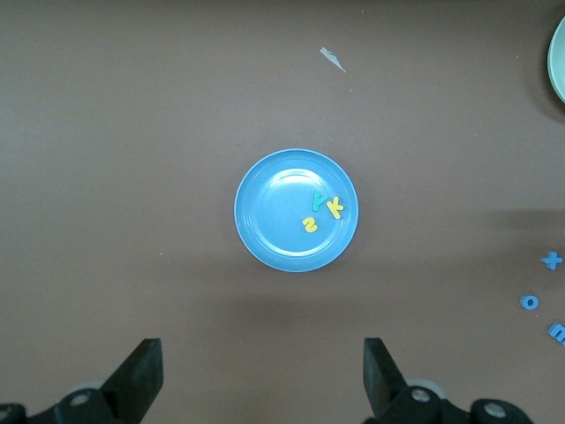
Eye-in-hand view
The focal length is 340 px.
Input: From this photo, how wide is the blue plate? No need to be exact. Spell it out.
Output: One hundred ninety-eight millimetres
